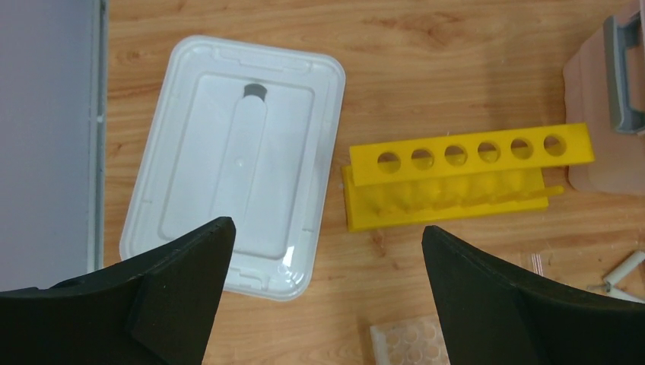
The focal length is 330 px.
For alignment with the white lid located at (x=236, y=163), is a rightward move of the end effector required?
no
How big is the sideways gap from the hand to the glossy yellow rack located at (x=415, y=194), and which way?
3.9 inches to the right
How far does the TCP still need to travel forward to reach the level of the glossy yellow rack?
6.1 inches
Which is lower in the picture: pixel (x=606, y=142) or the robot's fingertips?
the robot's fingertips
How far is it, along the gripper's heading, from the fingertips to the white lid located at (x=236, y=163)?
7.5 inches
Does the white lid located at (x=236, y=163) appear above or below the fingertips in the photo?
above
